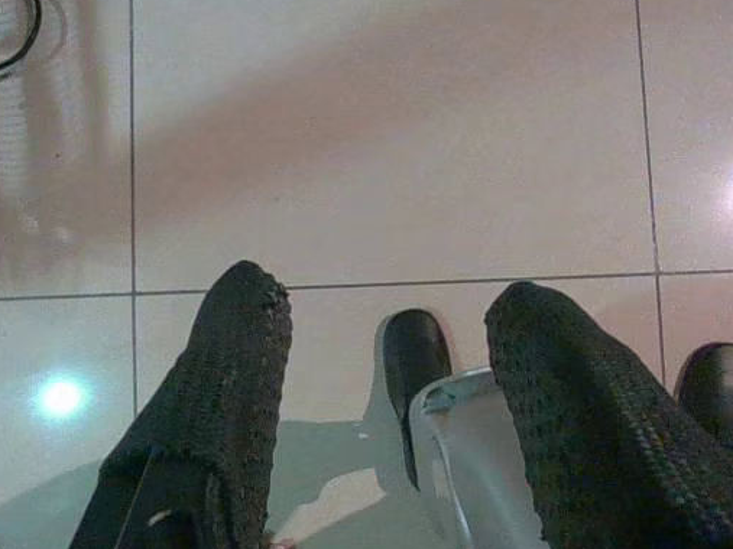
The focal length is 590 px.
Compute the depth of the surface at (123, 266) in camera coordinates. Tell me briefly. Around 65.4 centimetres.
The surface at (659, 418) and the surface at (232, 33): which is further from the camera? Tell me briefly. The surface at (232, 33) lies farther out.
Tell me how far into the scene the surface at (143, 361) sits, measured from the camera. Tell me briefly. Approximately 64.6 centimetres.
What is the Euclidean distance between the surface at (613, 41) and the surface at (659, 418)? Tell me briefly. approx 70.6 centimetres
